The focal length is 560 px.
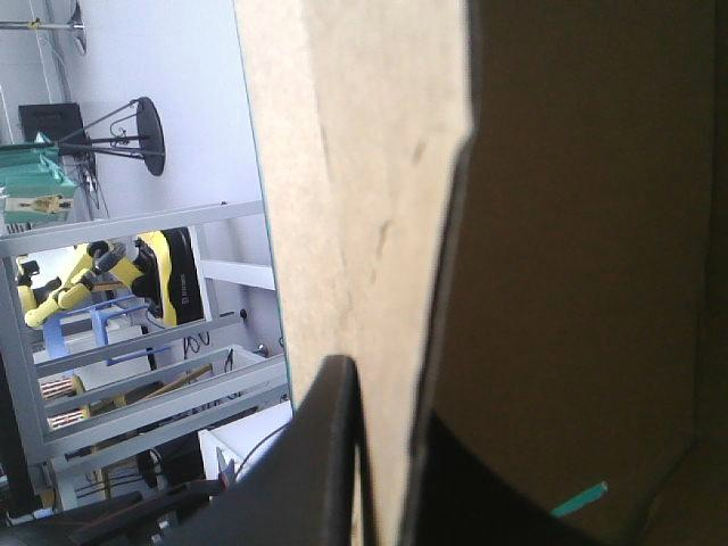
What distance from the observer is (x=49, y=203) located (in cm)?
361.6

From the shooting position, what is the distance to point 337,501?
0.067m

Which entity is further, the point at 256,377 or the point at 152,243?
the point at 152,243

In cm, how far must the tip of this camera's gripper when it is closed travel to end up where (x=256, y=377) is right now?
209.6

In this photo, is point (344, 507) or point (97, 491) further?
point (97, 491)

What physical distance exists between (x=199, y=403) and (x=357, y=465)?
2.070 meters

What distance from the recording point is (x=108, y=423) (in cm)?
184.5

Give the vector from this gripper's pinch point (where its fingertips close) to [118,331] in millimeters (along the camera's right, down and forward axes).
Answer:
(-1575, 537, 3595)

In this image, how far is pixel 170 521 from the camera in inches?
54.95

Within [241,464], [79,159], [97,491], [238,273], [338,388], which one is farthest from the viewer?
[79,159]

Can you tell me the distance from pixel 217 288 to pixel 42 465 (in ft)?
5.000

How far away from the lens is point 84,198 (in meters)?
4.507

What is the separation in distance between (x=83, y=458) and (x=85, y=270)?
5.949 ft

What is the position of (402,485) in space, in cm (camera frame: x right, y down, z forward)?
(0.5, 3.0, 7.1)

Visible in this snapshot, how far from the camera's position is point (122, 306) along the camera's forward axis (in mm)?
3657

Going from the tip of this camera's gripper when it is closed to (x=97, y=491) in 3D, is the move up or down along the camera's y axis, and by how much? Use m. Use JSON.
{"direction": "down", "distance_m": 0.820}

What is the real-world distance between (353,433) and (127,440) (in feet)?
6.892

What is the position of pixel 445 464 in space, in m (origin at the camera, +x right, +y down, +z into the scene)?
(0.012, 0.029, 0.075)

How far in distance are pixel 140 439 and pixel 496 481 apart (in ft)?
6.950

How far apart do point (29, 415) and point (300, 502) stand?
1.987 meters

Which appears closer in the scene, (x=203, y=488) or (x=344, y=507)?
(x=344, y=507)

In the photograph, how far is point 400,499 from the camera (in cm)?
6.8

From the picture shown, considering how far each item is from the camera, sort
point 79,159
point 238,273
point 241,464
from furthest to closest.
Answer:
point 79,159 > point 238,273 > point 241,464

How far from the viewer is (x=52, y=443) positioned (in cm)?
175.2

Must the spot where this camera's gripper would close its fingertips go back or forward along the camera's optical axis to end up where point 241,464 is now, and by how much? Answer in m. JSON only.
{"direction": "forward", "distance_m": 1.285}

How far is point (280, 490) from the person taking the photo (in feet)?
0.227

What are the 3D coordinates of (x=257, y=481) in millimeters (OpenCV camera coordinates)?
(-13, 30, 71)
